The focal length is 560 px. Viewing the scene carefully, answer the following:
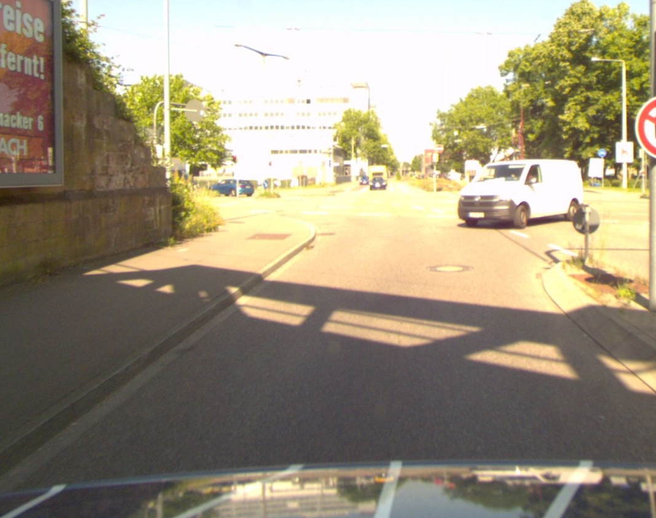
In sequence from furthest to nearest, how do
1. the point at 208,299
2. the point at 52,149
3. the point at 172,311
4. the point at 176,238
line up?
the point at 176,238
the point at 52,149
the point at 208,299
the point at 172,311

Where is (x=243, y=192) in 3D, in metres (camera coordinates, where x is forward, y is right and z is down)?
(44.97, -6.62, -5.26)

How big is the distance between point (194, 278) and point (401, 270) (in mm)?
3445

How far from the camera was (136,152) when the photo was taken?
11.6 m

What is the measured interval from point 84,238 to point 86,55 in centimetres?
305

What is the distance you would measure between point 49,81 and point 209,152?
2803 inches

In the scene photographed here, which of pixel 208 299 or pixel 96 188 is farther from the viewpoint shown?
pixel 96 188

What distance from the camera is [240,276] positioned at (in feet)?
30.4

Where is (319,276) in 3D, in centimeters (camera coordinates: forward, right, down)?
(969, -14, 29)

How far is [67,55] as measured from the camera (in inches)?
345

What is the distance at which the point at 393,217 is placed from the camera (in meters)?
21.7

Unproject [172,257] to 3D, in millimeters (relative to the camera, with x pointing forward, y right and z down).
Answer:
(11456, -2990, -56)

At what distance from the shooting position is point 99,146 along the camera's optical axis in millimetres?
10253

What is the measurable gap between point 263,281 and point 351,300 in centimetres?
181

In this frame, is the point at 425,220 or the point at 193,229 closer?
the point at 193,229

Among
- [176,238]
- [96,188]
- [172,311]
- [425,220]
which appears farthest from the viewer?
[425,220]

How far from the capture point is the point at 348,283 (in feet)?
29.5

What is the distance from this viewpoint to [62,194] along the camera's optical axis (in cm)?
879

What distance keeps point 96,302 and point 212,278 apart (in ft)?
6.15

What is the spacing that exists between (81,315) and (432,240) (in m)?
9.10

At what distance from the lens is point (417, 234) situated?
626 inches

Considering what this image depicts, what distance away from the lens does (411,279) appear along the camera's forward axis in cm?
900

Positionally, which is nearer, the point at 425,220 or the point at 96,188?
the point at 96,188
